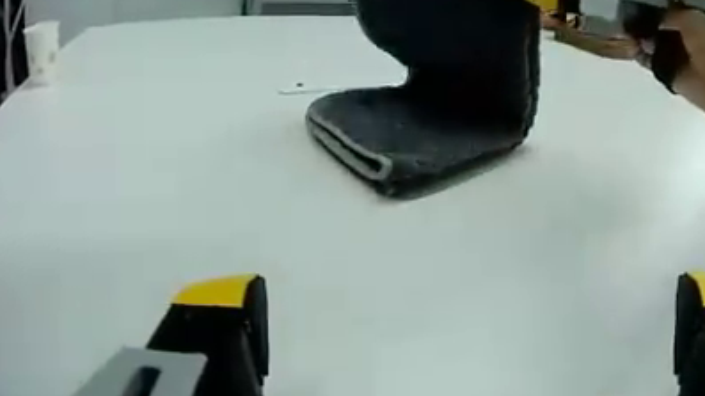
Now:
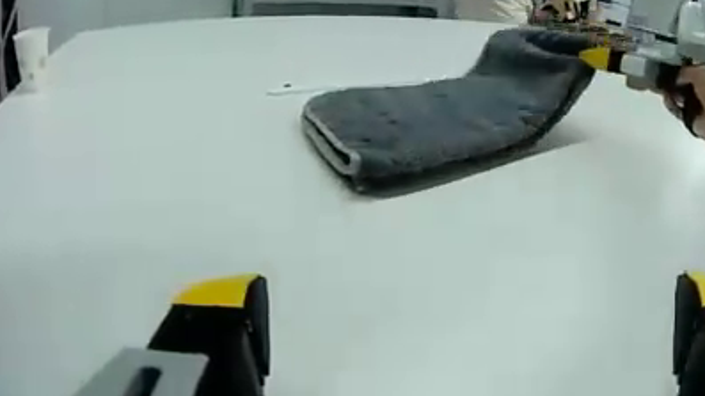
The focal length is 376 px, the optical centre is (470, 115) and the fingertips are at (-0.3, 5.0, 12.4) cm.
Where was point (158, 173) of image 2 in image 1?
[169, 171]
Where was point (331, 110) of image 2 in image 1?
[341, 111]
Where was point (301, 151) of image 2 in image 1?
[309, 152]
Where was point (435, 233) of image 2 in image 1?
[446, 235]
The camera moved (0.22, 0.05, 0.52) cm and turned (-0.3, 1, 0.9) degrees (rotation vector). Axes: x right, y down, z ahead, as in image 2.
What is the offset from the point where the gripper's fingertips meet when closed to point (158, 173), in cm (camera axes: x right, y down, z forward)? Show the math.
In image 1: (169, 171)
Lens distortion: too large to triangulate
Depth ≈ 22.4 cm
Right of the camera ≈ -25.2 cm
Down from the camera ≈ 4.6 cm
From the fingertips = (right, down, depth) - fingertips = (-25.2, 4.6, 22.4) - (-0.3, 5.0, 12.4) = (-24.9, -0.4, 10.0) cm
Between the fingers? no
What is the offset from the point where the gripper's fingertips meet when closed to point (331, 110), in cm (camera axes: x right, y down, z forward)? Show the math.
In image 1: (341, 111)
Lens distortion: small
Without the rotation = (341, 111) rotated by (0.3, -1, -0.9) degrees = (334, 111)
Shift in x = 334 - 331 = 3 px, too small to triangulate
Depth ≈ 34.7 cm
Right of the camera ≈ -13.4 cm
Down from the camera ≈ -0.5 cm
From the fingertips = (right, down, depth) - fingertips = (-13.4, -0.5, 34.7) - (-0.3, 5.0, 12.4) = (-13.1, -5.5, 22.3) cm
Between the fingers? no
